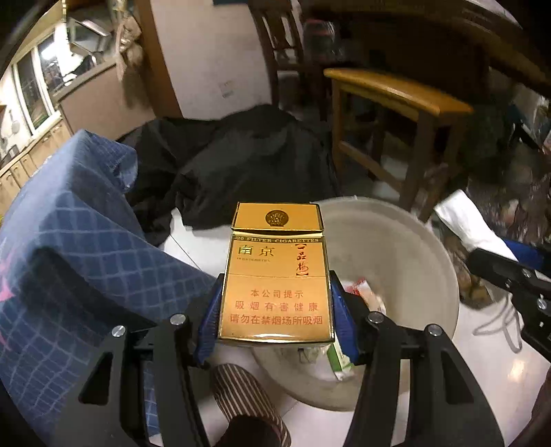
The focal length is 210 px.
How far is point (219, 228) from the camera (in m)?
0.75
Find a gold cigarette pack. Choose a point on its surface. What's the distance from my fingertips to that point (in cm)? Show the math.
Where the fingertips would meet: at (277, 281), depth: about 13.1 cm
Gold cigarette pack: at (276, 294), depth: about 10.2 cm
Ahead = object depth - fingertip depth = 10.2 - 13.1 = -2.9 cm
Right of the fingertips: about 0.0 cm
Down from the fingertips: about -0.1 cm
Distance = sqrt(ahead^2 + right^2 + down^2) = sqrt((-2.9)^2 + 0.0^2 + (-0.1)^2) = 2.9 cm
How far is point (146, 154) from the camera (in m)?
0.71
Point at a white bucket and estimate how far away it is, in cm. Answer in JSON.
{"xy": [375, 241], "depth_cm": 30.4}
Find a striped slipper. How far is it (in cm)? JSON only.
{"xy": [240, 394], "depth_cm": 35.3}
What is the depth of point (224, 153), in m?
0.69
